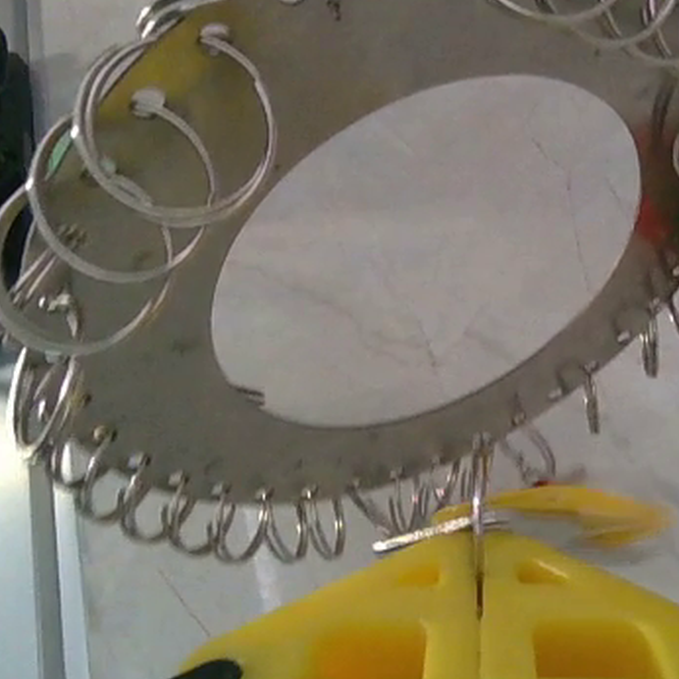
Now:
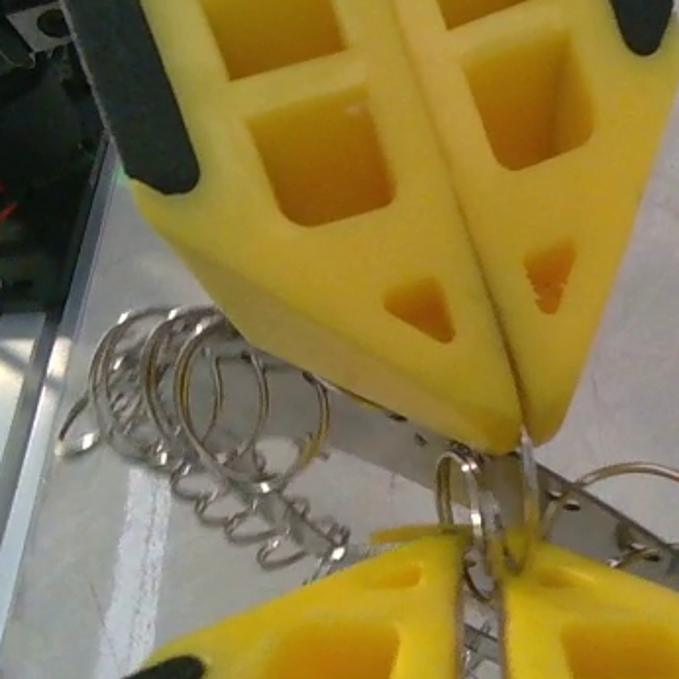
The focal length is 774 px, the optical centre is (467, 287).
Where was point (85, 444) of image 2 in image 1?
hidden
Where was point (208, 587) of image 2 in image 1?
[279, 531]
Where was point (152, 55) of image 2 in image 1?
moved
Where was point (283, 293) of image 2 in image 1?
moved
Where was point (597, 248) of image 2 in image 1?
moved
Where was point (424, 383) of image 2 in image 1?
moved
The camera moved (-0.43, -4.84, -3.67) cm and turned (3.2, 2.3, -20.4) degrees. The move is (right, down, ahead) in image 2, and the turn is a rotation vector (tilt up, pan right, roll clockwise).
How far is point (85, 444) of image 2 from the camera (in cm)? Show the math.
Same point in image 1: hidden, so can't triangulate
Estimated depth ≈ 34.0 cm
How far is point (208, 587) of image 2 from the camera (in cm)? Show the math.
Same point in image 1: (279, 531)
Lens distortion: small
With the camera's turn undone = (279, 531) rotated by (-3.2, -2.3, 20.4) degrees = (159, 492)
Disparity in y = 492 - 587 = -95 px
Pixels from centre = 492 - 287 = 205 px
Depth = (focal length × move down - pixels from centre × move ahead) / disparity = (774 × (-4.84) - 205 × (-3.67)) / (-95) = (-3746.16 - (-752.35)) / (-95) = -2993.81 / (-95) = 31.5 cm
